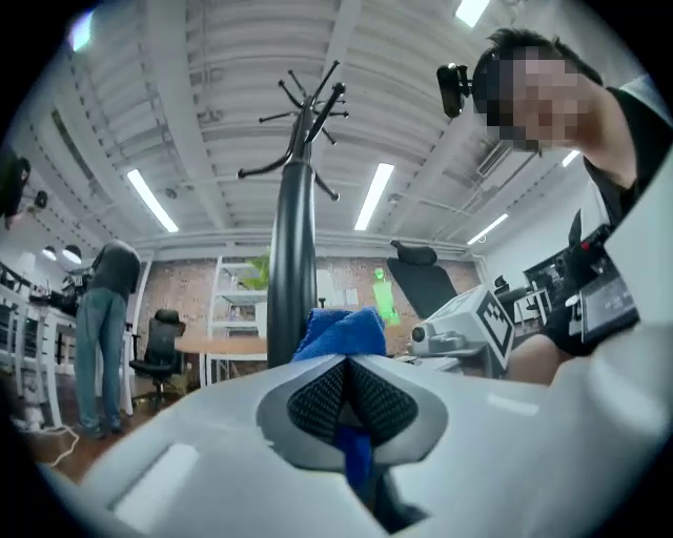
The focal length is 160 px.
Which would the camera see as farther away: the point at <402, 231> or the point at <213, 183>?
the point at <402, 231>
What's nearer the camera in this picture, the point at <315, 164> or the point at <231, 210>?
the point at <315, 164>
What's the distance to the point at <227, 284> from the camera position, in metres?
about 2.48 m
